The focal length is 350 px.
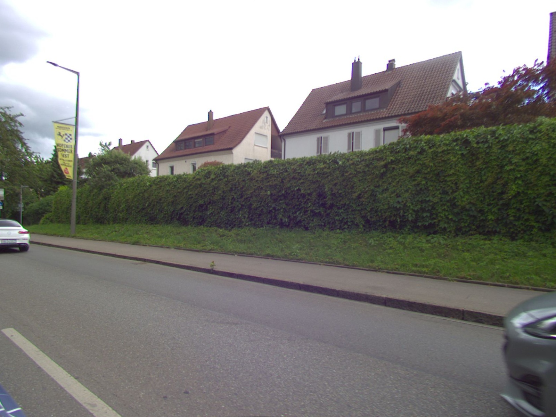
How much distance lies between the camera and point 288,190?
13.7 metres

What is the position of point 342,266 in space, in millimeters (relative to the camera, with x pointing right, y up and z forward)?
(1765, -1539, 9630)

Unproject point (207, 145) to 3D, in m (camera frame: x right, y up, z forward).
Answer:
(-7.81, 6.77, 38.12)

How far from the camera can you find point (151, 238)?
17478 millimetres

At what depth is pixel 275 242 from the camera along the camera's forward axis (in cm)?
1252

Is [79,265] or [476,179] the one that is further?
[79,265]

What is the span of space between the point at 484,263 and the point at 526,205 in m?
2.04

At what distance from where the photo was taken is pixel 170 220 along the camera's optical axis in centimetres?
1944

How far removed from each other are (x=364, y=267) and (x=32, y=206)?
41738 millimetres

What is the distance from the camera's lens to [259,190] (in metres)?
14.6

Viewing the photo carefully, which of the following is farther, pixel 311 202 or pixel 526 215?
pixel 311 202

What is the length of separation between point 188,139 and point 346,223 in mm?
28544

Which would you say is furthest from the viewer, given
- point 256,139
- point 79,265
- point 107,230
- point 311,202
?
point 256,139

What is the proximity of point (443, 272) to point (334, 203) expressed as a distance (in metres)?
4.90

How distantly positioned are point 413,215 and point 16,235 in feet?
47.7

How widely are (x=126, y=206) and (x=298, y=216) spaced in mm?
13353

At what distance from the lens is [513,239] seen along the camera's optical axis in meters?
9.07

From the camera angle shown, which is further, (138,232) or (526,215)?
(138,232)

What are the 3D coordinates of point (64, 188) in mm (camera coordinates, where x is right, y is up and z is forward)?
(-20710, 1859, 32604)

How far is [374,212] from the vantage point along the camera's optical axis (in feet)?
37.4

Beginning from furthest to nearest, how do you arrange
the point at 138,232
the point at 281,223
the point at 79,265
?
1. the point at 138,232
2. the point at 281,223
3. the point at 79,265

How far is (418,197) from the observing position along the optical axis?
10.5 meters

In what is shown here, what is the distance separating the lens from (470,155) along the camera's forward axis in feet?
32.1
